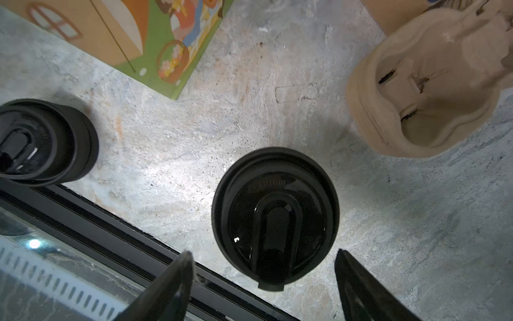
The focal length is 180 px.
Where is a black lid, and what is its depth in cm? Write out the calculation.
Position in the image: (275, 206)
Opposite edges: (226, 172), (324, 257)
Size in pixels = sqrt((324 - 226)**2 + (257 - 172)**2) = 130 px
True size ~ 8.6 cm
Depth = focal length * true size / size in pixels = 180 * 8.6 / 130 = 11.9 cm
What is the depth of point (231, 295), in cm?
24.3
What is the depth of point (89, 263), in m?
0.23
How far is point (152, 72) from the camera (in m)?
0.17
